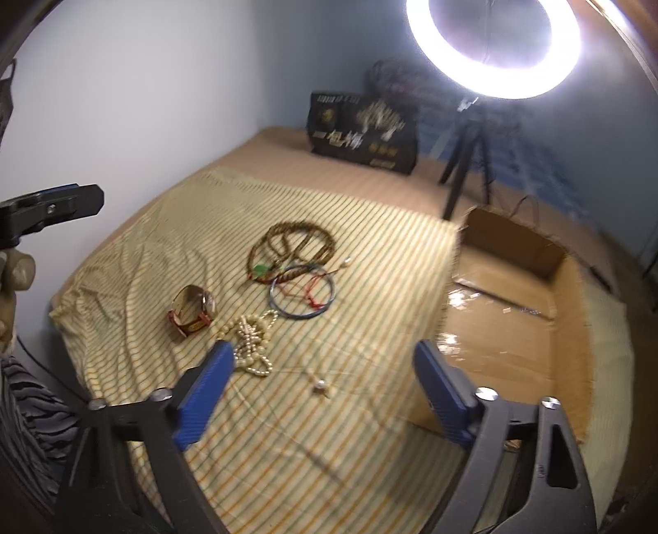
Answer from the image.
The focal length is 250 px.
[request] Next: depth of point (349,188) minus depth of the small loose bead located at (320,385). (in inches)
[reply] 8.5 inches
[request] Next: depth of point (357,230) minus depth of point (340,441). (in inches)
[reply] 6.6 inches
[request] Next: depth of point (485,274) minus depth of point (209,477). (in inches)
[reply] 4.9 inches
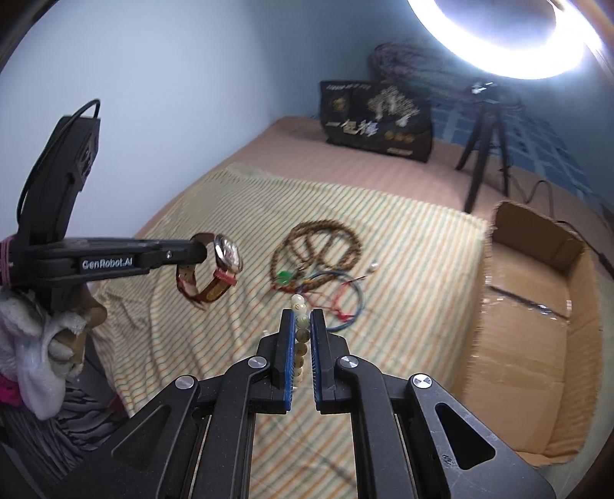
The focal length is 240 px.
[request] Next: depth of the black printed box located at (376,119) minus depth of point (253,313). (in inches)
[reply] 5.0 inches
[request] Next: depth of point (220,103) minus depth of the small pearl located at (374,266). (in inches)
[reply] 8.5 inches
